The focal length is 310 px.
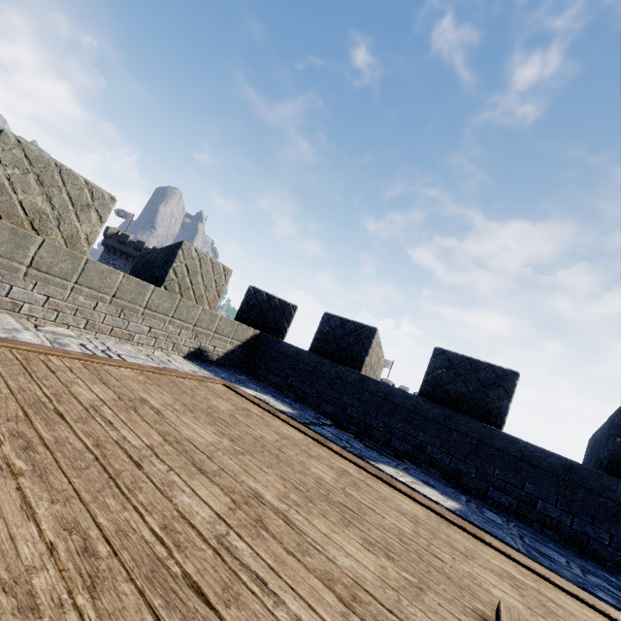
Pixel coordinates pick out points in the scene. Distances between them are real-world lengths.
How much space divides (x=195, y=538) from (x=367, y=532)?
129cm

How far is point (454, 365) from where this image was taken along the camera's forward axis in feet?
17.9

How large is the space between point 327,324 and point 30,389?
5318mm

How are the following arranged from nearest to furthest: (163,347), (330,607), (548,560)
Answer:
(330,607), (548,560), (163,347)

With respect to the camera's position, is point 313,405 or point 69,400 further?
point 313,405

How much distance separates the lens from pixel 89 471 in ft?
5.18

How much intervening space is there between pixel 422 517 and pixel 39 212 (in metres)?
5.63

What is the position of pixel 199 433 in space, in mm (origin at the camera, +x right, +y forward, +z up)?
(-946, 2643, -1045)

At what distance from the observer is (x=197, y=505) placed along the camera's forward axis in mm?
1668

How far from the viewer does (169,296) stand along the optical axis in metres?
5.41

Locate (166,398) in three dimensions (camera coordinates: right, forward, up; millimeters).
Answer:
(-1476, 3180, -899)

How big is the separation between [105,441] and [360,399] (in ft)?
14.9

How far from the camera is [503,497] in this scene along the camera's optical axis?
439cm

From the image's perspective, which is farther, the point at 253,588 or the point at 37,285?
the point at 37,285

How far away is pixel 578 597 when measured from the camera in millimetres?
2463

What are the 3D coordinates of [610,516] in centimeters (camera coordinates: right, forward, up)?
(371, 384, -255)

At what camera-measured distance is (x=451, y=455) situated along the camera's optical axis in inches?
190

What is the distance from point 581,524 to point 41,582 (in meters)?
5.53

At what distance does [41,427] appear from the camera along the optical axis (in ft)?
5.84

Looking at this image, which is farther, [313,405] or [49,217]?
[313,405]

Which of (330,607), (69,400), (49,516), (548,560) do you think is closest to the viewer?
(49,516)

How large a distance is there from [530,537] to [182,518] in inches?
165

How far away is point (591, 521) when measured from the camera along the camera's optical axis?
3906 millimetres
